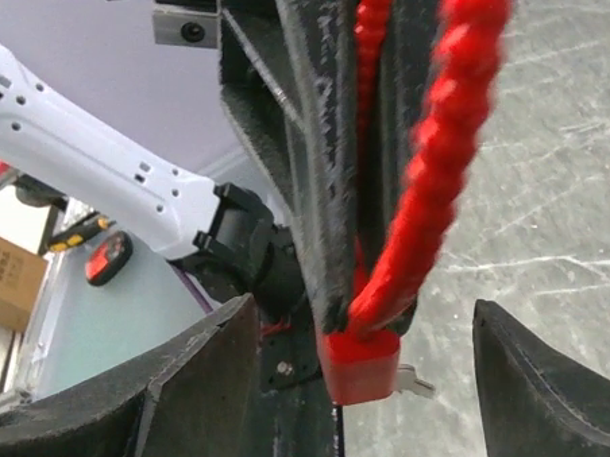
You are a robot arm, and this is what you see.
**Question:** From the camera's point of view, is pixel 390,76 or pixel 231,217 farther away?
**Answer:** pixel 231,217

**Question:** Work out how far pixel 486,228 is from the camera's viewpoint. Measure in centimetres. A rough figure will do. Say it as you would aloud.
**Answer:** fifty centimetres

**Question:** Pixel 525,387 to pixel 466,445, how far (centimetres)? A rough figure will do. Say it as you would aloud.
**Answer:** thirty-six centimetres

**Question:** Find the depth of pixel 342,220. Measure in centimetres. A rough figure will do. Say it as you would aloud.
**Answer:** ten centimetres

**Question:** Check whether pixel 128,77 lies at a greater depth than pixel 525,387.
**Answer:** yes

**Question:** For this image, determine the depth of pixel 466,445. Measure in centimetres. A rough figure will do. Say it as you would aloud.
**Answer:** forty-one centimetres

